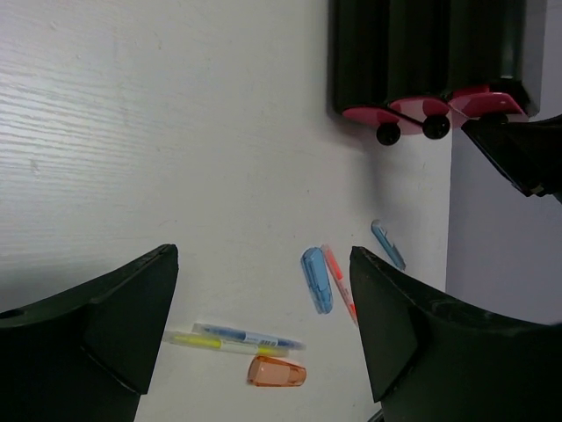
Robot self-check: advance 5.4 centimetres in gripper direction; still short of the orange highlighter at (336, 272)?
yes
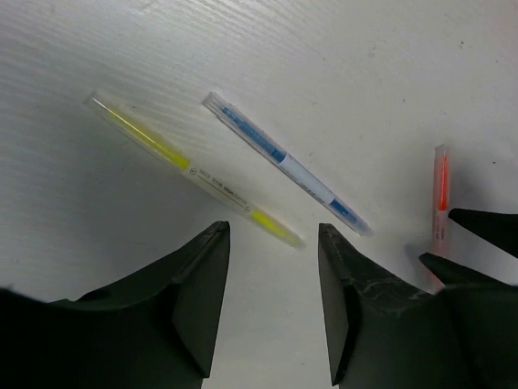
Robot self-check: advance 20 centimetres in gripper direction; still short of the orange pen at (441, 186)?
no
